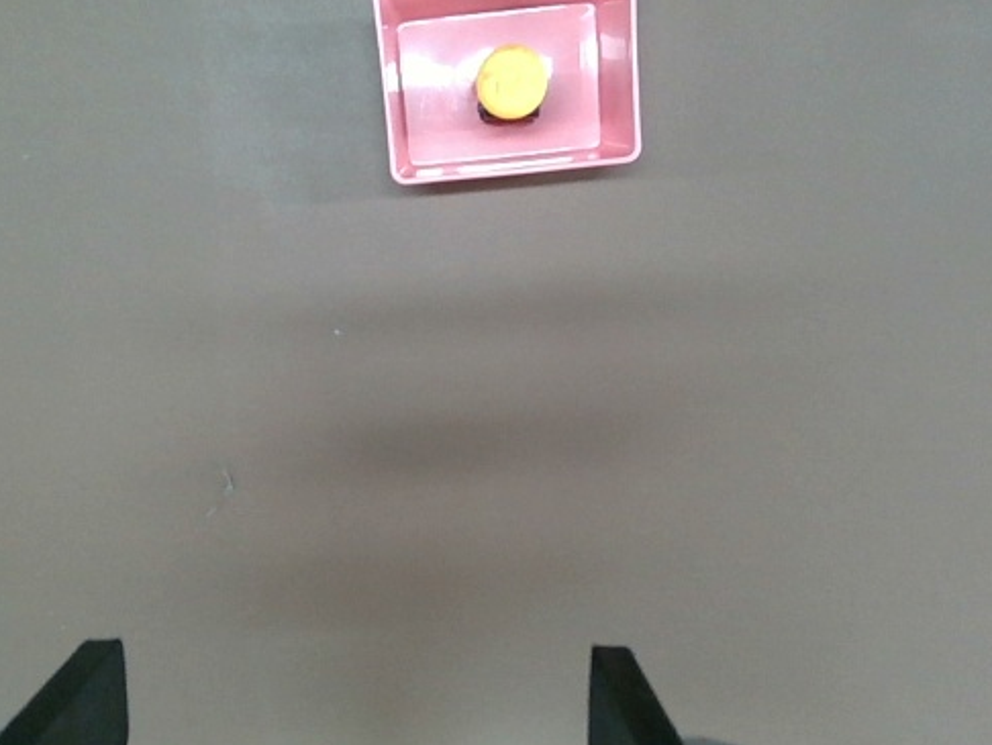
Question: How far must the fingertips go to be at the yellow button?
(A) 11.3 centimetres
(B) 6.4 centimetres
(C) 35.1 centimetres
(D) 19.9 centimetres
Answer: (C) 35.1 centimetres

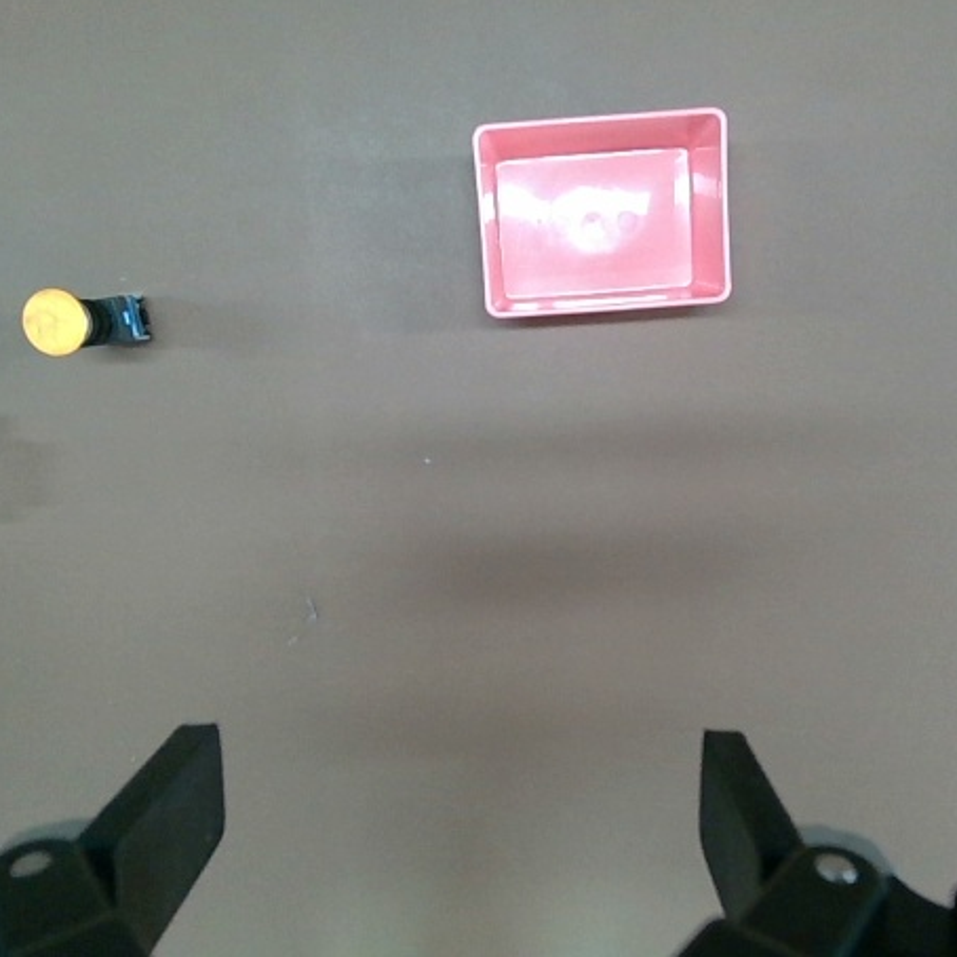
Question: How far must the fingertips go to be at the yellow button?
(A) 43.0 centimetres
(B) 20.2 centimetres
(C) 9.5 centimetres
Answer: (A) 43.0 centimetres

